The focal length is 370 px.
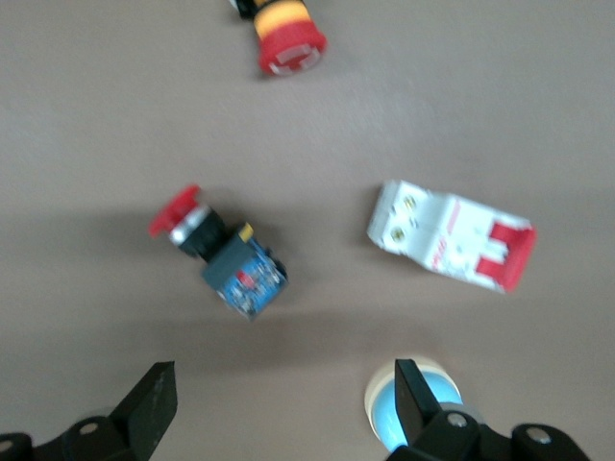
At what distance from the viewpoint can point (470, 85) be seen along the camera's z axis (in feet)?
0.741

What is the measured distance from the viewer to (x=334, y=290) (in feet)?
0.794

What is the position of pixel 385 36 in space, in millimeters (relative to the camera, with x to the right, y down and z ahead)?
(45, -115, 218)

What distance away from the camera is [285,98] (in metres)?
0.221

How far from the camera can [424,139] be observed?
0.230 m

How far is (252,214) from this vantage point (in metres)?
0.230

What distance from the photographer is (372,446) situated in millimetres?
263

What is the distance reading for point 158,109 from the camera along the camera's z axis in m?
0.217

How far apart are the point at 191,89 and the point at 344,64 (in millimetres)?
91

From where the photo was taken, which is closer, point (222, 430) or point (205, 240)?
point (205, 240)

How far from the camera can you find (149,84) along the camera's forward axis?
0.703ft

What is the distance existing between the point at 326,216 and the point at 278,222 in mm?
30

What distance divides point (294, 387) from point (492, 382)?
140 millimetres

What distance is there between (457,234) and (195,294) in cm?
16.0

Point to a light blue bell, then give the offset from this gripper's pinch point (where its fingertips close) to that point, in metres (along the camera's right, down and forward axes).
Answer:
[384,417], offset (0.057, 0.054, 0.063)

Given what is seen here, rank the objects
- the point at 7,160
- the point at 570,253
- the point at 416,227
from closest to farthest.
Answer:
the point at 416,227
the point at 7,160
the point at 570,253

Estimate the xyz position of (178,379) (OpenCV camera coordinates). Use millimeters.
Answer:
(-87, 98, 245)

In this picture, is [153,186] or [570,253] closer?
[153,186]
